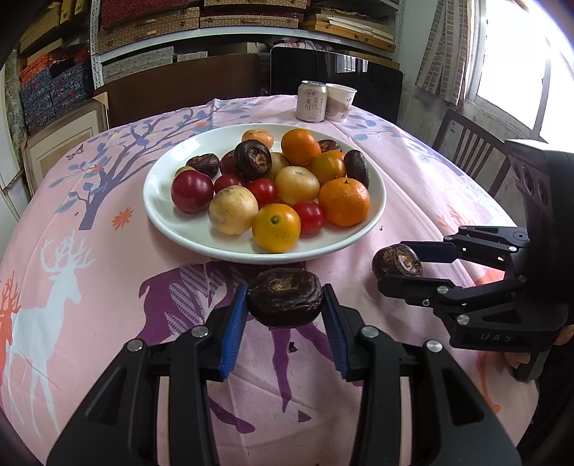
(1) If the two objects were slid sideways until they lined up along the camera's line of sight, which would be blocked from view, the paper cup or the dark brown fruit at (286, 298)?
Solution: the paper cup
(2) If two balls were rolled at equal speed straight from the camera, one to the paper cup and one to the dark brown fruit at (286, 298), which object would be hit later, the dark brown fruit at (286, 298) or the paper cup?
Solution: the paper cup
